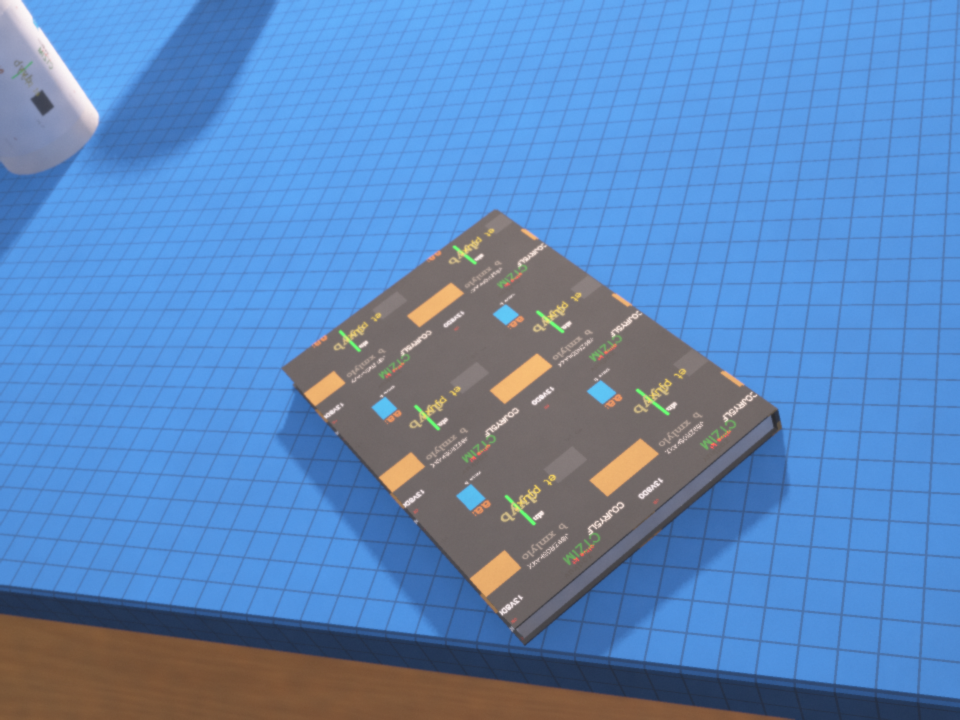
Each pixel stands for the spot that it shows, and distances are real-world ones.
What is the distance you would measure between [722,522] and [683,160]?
0.204m

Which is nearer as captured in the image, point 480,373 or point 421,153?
point 480,373

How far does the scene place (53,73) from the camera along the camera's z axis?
2.381ft

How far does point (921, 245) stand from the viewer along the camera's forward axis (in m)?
0.483

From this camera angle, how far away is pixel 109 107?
77.4cm

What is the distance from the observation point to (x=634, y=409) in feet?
1.503

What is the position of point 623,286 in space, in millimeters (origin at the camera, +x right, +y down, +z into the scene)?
(63, -32, 522)

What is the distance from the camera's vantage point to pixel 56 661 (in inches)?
54.97

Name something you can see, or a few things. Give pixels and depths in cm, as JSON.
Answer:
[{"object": "book", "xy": [527, 417], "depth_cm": 47.3}]

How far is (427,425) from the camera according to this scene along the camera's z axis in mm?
487

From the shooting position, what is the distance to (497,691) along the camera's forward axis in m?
1.191

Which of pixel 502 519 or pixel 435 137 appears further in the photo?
pixel 435 137

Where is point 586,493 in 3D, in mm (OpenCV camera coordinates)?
(40, 50, 440)

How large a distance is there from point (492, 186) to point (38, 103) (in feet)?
1.016

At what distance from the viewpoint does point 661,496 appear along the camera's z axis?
1.406 feet

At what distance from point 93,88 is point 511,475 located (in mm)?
493

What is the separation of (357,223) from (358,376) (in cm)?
12.1
